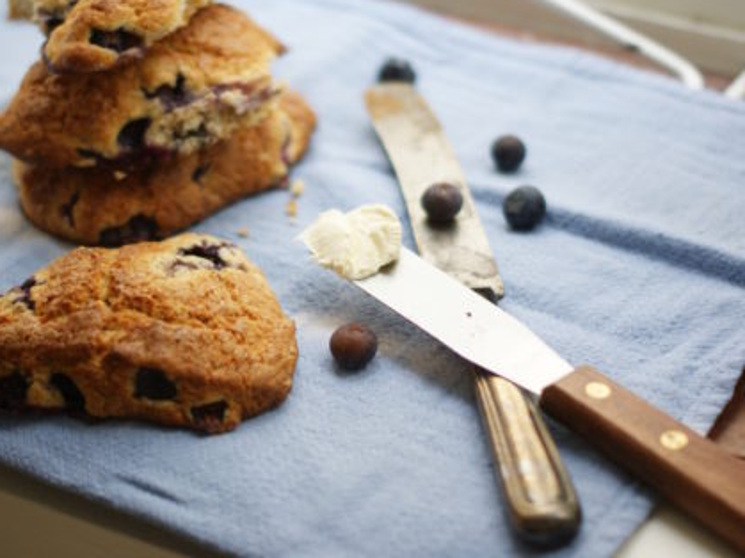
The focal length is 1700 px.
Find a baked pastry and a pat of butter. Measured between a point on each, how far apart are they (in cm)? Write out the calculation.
Baked pastry: at (127, 338), depth ≈ 47.6 cm
Pat of butter: at (354, 240), depth ≈ 51.1 cm
Gap in the image plane ≈ 7.0 cm
Depth gap = 51.1 - 47.6 = 3.5 cm
Distance = √(gap in the image plane² + depth gap²) = √(7.0² + 3.5²) = 7.8 cm
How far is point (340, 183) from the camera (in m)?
0.575
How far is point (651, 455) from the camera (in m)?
0.445
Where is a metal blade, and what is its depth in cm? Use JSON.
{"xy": [464, 322], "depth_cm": 49.1}
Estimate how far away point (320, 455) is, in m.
0.469
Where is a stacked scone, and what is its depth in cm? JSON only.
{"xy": [144, 84], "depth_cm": 53.1}
